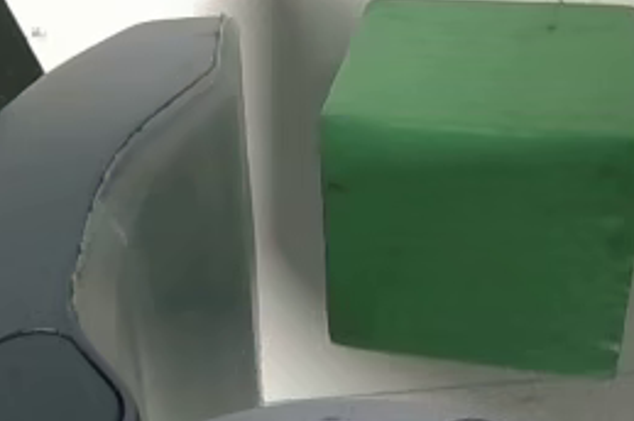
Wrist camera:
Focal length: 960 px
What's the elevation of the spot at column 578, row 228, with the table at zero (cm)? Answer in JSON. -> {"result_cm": 4.0}
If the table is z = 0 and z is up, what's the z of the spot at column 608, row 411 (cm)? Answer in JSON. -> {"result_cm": 0.0}
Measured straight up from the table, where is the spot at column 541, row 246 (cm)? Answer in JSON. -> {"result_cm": 4.0}
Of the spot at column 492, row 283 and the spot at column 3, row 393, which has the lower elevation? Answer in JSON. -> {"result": "spot at column 492, row 283"}
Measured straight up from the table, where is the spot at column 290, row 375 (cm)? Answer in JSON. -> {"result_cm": 0.0}
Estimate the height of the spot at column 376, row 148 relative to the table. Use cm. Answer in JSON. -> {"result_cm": 3.9}
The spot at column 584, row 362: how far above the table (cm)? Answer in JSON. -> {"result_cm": 4.0}
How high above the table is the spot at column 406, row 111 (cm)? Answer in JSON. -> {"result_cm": 3.7}
